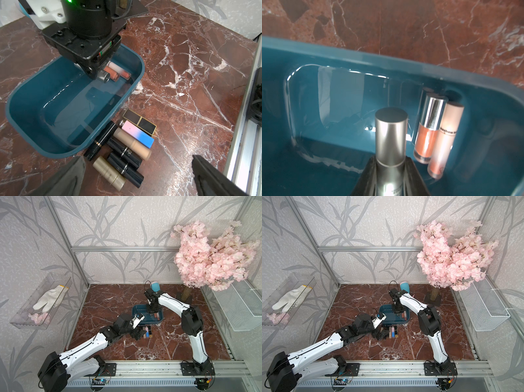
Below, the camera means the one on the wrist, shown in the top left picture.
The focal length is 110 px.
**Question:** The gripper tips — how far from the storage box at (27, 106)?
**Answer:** about 0.251 m

